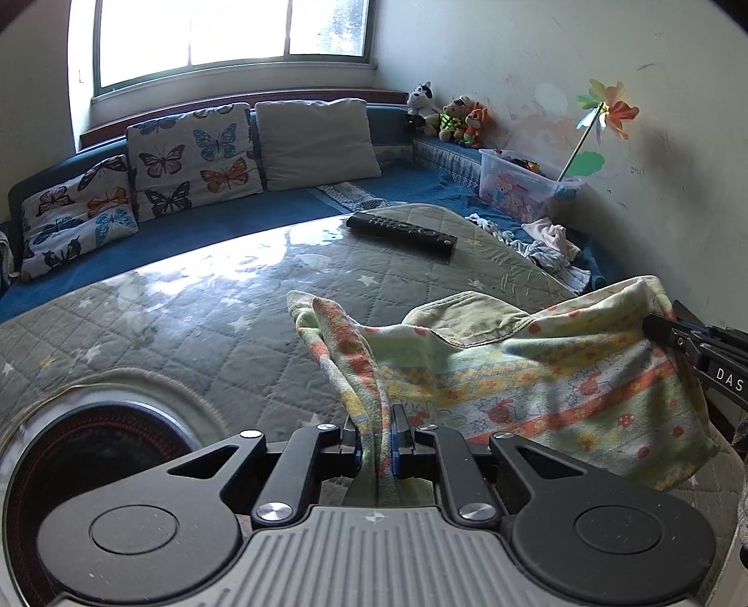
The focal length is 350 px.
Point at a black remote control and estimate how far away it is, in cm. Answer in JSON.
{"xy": [401, 232], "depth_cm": 48.3}
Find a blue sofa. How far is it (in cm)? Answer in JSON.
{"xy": [154, 243], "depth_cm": 110.4}
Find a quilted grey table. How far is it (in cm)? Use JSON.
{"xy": [197, 327], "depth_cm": 32.2}
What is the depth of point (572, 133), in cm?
120.4
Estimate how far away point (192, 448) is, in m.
0.227
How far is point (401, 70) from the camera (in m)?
1.939
